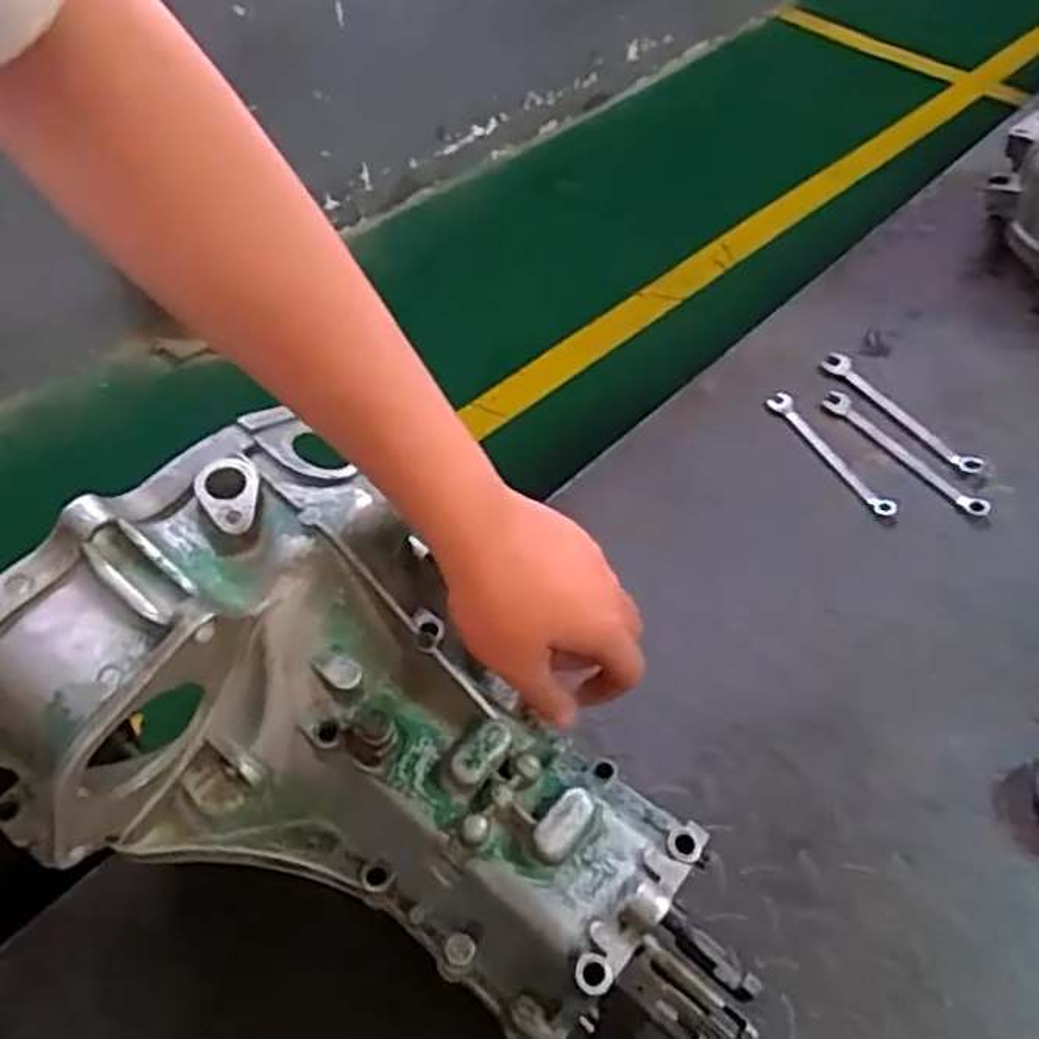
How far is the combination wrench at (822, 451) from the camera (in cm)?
79.6
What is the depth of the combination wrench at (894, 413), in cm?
82.6
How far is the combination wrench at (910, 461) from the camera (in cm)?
79.9
